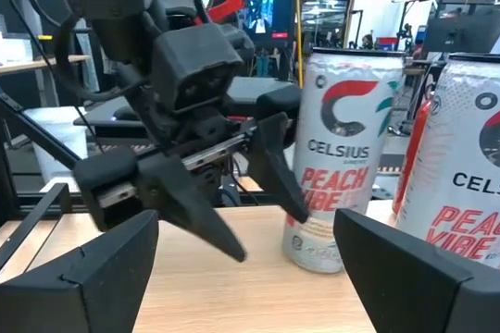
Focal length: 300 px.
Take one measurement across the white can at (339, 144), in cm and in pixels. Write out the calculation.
Real size ≈ 15.2 cm
Endpoints: (314, 270), (358, 50)
Apparent size = √((358 - 314)² + (270 - 50)²) = 224 px
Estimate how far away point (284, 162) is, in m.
0.226
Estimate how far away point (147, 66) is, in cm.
24.1
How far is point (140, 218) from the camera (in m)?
0.095
